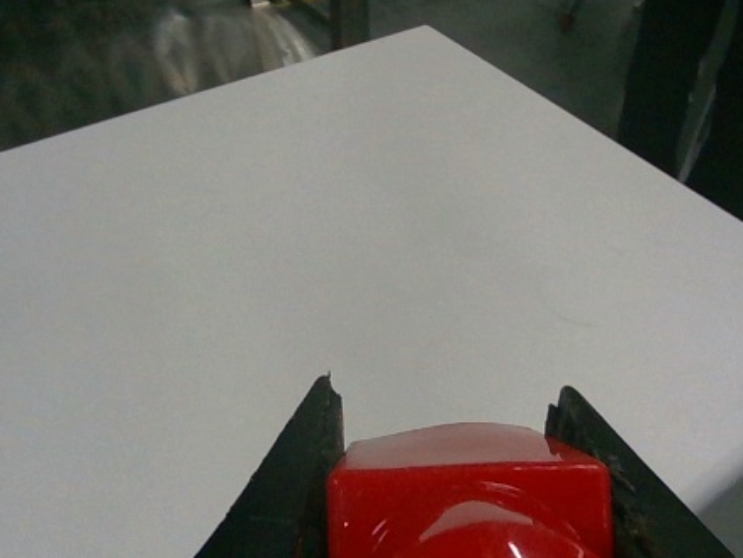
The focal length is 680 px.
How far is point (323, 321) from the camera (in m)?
0.412
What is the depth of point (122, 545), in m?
0.309
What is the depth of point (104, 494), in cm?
32.8
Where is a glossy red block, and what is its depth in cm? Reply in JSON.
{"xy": [470, 530], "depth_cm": 6.4}
